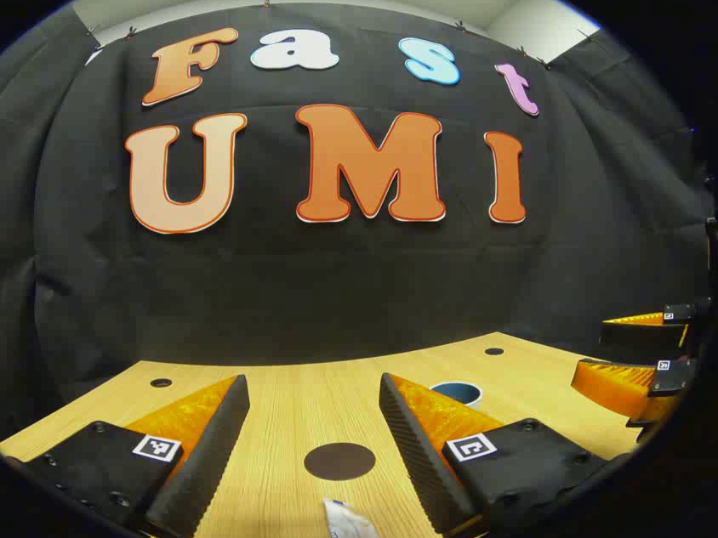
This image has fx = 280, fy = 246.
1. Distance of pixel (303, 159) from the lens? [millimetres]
559 millimetres
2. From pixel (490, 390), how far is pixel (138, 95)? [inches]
47.1 inches
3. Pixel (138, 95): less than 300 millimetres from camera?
No
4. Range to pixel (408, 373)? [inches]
22.9 inches
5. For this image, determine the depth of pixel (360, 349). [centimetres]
66.8 centimetres
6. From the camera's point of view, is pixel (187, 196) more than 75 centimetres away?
No
